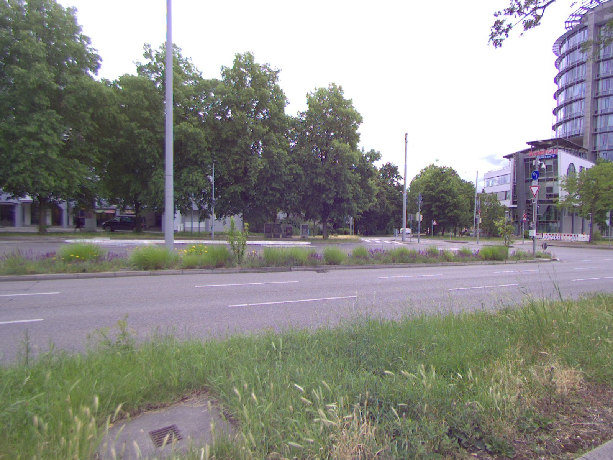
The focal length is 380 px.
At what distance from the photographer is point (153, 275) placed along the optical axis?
11.9 meters

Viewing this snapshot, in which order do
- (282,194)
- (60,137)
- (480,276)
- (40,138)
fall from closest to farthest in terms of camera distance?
1. (480,276)
2. (40,138)
3. (60,137)
4. (282,194)

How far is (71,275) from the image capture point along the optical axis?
1174 cm

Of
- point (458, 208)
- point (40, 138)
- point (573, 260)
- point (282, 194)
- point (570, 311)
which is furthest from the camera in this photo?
point (458, 208)

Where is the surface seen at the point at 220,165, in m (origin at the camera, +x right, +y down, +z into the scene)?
(-7.03, -5.15, 31.65)

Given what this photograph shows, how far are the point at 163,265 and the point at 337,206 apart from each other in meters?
24.9

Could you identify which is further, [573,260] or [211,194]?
[211,194]

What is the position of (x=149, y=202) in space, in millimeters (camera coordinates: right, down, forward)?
(-12561, -2129, 31137)

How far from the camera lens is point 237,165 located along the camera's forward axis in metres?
33.8

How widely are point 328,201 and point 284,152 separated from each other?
23.9ft

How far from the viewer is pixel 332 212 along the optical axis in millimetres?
35184

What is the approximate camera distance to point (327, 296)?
833 cm

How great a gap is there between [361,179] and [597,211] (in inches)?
1772

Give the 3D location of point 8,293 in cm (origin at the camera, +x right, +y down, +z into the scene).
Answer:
(-647, 132, 856)

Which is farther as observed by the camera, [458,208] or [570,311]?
[458,208]

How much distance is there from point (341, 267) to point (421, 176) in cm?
5816

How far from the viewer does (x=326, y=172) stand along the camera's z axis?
34073 mm

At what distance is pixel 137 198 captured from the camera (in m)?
37.9

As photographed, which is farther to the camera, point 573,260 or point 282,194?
point 282,194

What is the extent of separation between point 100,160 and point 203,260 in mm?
21272

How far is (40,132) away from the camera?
952 inches

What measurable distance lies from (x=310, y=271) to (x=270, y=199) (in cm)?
2054

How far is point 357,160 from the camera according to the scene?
35.2 meters
